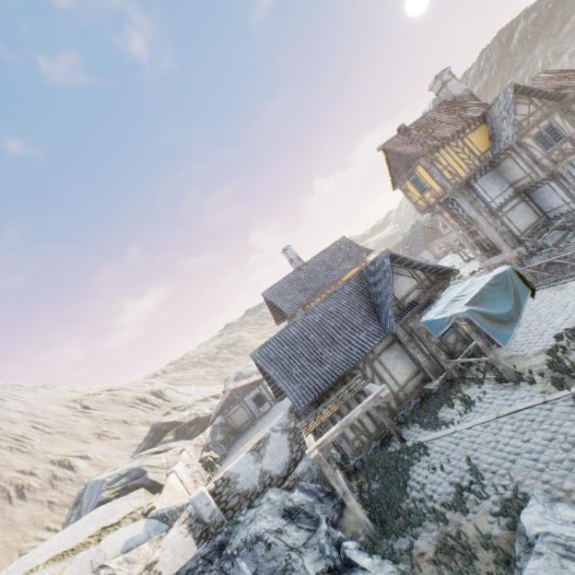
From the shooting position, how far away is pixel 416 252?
1956 inches

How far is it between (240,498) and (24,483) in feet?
175

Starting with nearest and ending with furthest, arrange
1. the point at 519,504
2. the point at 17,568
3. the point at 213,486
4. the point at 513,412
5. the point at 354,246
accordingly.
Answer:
the point at 519,504
the point at 513,412
the point at 213,486
the point at 17,568
the point at 354,246

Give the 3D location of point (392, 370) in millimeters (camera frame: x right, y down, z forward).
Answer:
(4806, 3841, 13632)

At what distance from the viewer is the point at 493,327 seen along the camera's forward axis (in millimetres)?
10430

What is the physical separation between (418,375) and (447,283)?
4.88m

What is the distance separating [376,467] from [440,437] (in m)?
2.76

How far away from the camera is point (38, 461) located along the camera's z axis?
1952 inches

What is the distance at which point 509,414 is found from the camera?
9.37 m

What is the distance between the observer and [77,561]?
12.2 meters

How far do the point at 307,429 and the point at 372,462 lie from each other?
359 cm

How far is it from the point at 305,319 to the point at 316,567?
9.45 m

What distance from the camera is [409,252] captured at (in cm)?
5102

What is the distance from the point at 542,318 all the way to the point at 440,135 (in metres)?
14.5

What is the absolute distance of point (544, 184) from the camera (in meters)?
19.7

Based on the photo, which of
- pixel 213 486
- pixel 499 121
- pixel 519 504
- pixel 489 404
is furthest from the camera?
pixel 499 121

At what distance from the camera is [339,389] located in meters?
12.9

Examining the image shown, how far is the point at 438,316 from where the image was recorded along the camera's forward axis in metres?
11.9

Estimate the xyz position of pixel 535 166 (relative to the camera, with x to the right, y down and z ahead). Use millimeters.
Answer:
(15812, -7710, 18890)

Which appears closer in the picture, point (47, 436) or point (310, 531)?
point (310, 531)

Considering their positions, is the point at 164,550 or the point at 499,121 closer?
the point at 164,550

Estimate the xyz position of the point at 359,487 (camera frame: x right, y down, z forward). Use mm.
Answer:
(2684, 7449, 11023)

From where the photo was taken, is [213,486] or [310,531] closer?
[310,531]
